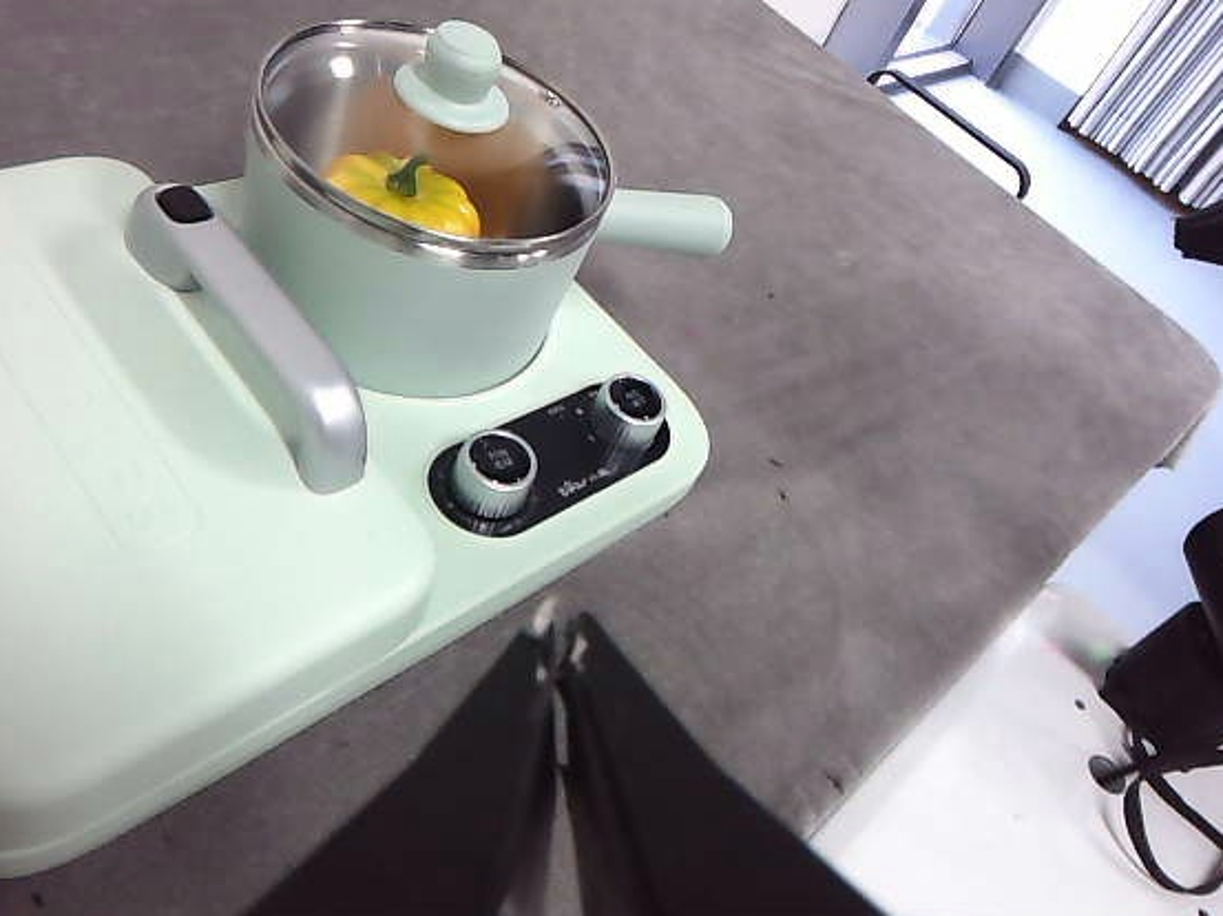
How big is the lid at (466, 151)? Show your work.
Real size ≈ 15.5 cm
Endpoints: (266, 58), (601, 214)
Size in pixels = √((601 - 266)² + (214 - 58)²) = 370 px
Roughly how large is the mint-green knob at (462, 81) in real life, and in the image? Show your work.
Real size ≈ 4.2 cm
Endpoints: (426, 49), (505, 120)
Size in pixels = √((505 - 426)² + (120 - 49)²) = 106 px
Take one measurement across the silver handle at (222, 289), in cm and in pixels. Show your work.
Real size ≈ 13.8 cm
Endpoints: (146, 188), (361, 474)
Size in pixels = √((361 - 146)² + (474 - 188)²) = 358 px
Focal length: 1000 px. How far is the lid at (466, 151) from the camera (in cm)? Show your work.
Distance = focal length · real size / size in pixels = 1000 · 15.5 / 370 = 41.9 cm
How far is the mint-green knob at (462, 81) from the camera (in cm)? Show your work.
Distance = focal length · real size / size in pixels = 1000 · 4.2 / 106 = 39.6 cm
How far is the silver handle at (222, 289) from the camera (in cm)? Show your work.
Distance = focal length · real size / size in pixels = 1000 · 13.8 / 358 = 38.5 cm
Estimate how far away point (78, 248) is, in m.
0.40
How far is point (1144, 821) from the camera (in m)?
0.48
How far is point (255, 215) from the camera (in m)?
0.42
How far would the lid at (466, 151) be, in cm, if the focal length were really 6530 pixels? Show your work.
Distance = focal length · real size / size in pixels = 6530 · 15.5 / 370 = 273.6 cm
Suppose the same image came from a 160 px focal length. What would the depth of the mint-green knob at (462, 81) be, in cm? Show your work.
Distance = focal length · real size / size in pixels = 160 · 4.2 / 106 = 6.3 cm
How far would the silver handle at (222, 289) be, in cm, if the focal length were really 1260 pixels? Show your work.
Distance = focal length · real size / size in pixels = 1260 · 13.8 / 358 = 48.6 cm
